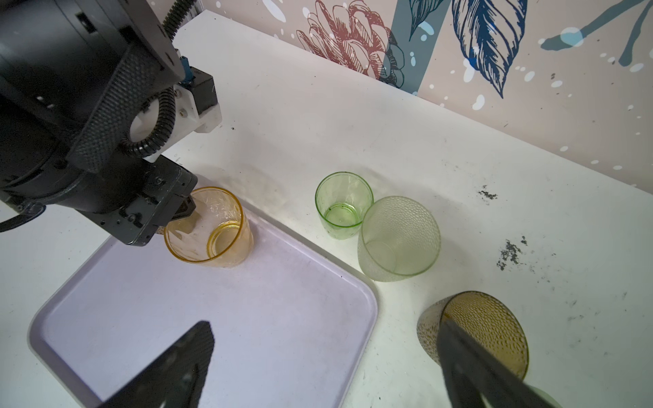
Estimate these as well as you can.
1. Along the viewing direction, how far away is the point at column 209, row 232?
That's 339 mm.
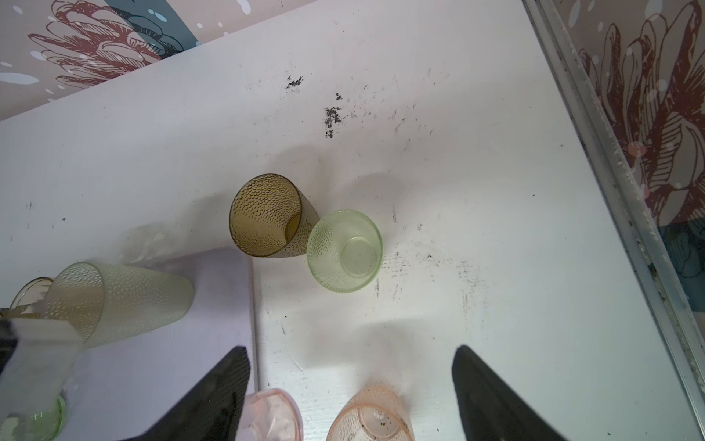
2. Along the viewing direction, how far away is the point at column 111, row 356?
That's 346 mm.
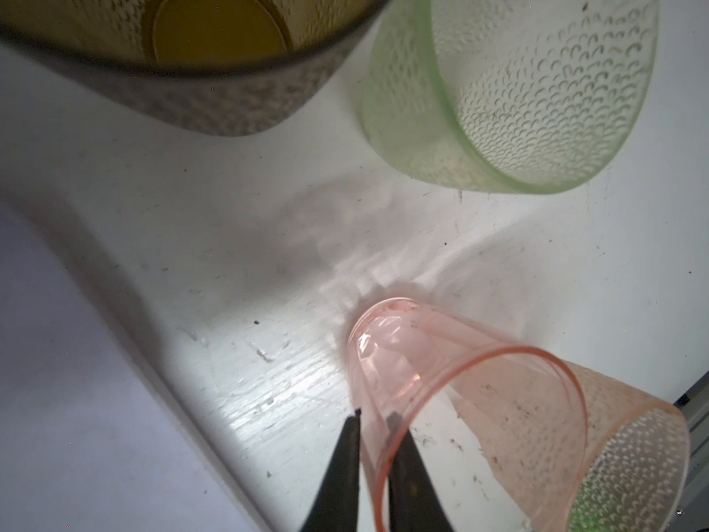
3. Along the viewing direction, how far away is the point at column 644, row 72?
That's 78 mm.
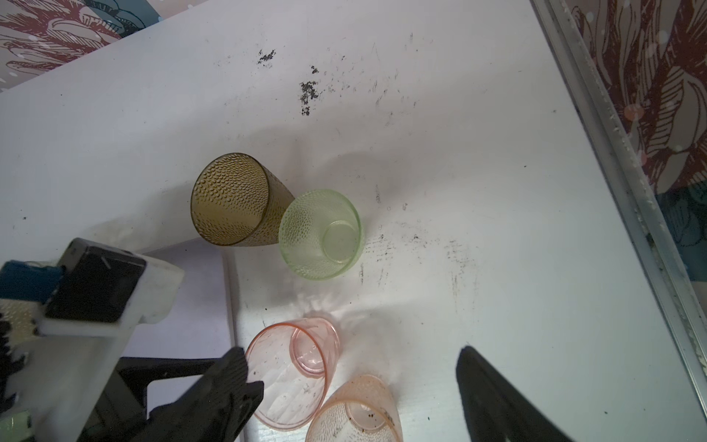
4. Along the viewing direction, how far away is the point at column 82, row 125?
That's 409 mm.
